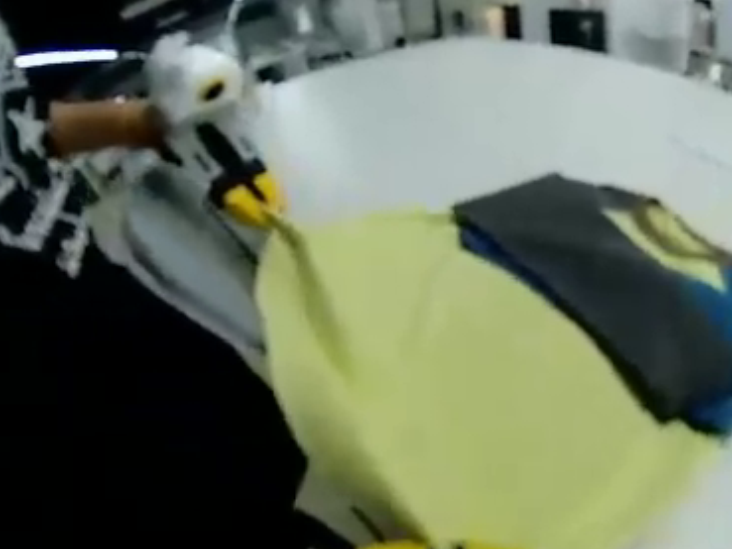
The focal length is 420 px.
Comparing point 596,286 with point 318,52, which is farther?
point 318,52

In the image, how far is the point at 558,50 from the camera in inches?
50.03

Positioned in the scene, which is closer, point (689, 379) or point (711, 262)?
point (689, 379)

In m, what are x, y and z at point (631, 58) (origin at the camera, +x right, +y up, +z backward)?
(1.789, 1.687, -2.286)

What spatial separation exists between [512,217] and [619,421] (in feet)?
0.779

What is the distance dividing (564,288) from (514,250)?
0.062 m

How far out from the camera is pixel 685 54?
2001 mm

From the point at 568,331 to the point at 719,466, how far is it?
0.133 m

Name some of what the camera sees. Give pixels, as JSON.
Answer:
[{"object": "yellow garment", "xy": [465, 379]}]

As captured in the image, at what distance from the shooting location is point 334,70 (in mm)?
1693

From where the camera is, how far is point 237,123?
0.365 meters

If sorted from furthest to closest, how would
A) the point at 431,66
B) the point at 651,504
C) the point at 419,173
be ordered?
the point at 431,66 → the point at 419,173 → the point at 651,504

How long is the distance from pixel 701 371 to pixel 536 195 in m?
0.261

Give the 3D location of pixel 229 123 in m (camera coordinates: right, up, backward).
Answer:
(-0.131, 0.143, -0.360)

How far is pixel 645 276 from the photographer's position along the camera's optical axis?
0.272 meters

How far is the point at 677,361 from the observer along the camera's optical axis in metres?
0.207

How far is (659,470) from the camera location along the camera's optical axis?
0.505 feet

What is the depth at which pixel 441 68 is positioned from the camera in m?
1.192
